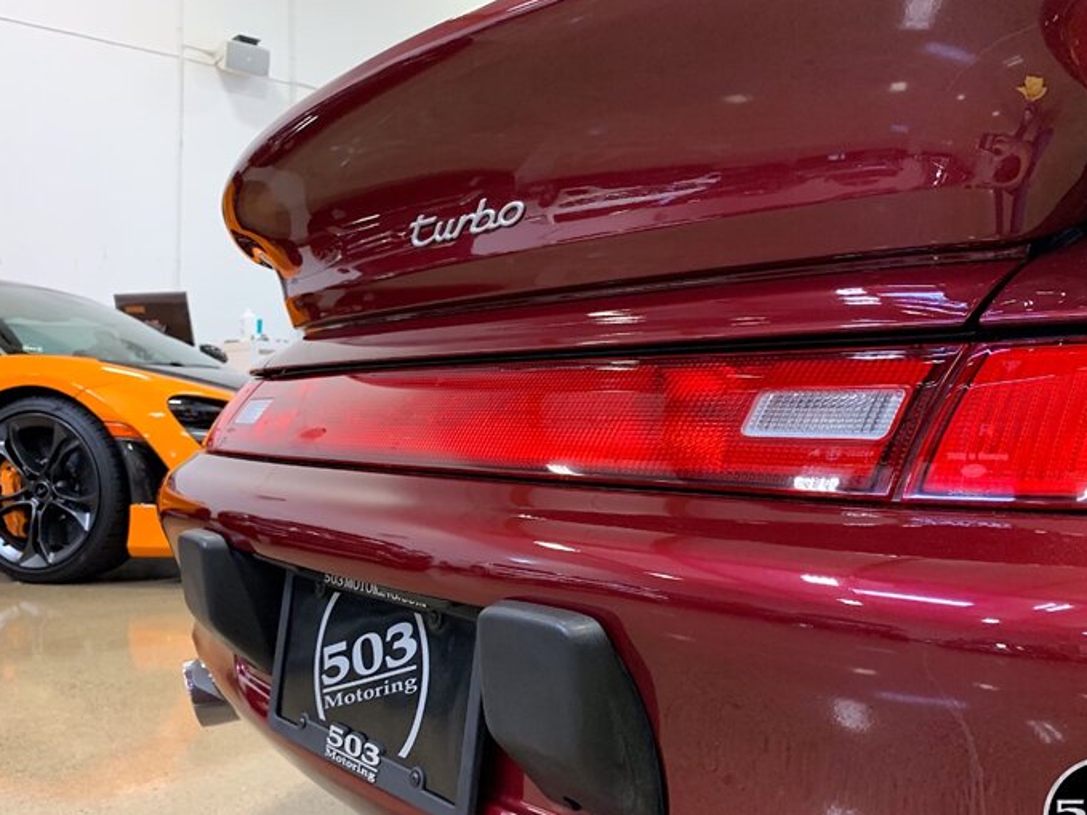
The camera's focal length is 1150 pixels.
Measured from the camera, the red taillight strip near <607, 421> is 96.9 cm away.
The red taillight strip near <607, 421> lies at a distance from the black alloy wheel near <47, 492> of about 278.8 cm.
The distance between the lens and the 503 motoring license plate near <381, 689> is 111.2 cm.
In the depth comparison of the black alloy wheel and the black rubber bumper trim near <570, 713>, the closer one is the black rubber bumper trim.
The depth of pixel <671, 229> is 97.2 cm.
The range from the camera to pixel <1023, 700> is 71.4 cm.
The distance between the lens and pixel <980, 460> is 79.1 cm.
